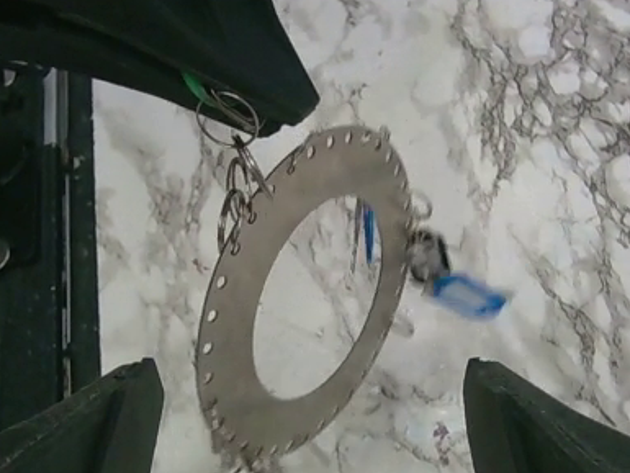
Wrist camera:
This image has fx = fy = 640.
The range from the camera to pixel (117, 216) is 48.6 centimetres.
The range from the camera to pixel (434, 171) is 45.0 centimetres.
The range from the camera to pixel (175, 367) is 41.7 centimetres.
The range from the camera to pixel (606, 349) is 36.7 centimetres.
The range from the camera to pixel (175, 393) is 40.9 centimetres.
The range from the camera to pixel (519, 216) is 42.0 centimetres.
